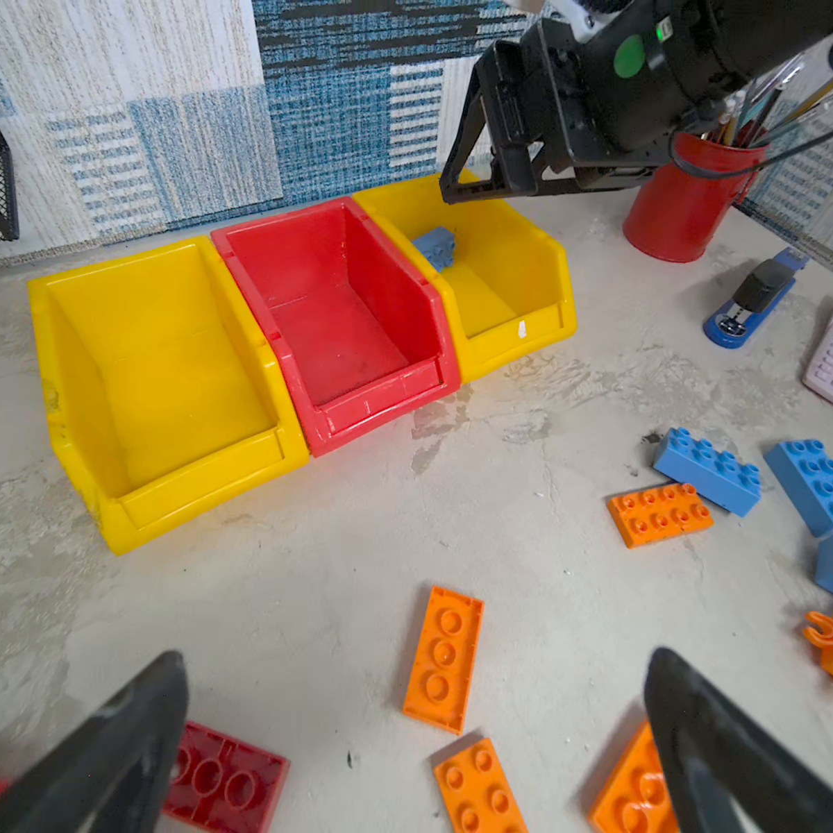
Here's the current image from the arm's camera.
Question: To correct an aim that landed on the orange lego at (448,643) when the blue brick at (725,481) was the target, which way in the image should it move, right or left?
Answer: right

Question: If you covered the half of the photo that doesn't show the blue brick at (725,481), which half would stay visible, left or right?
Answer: right

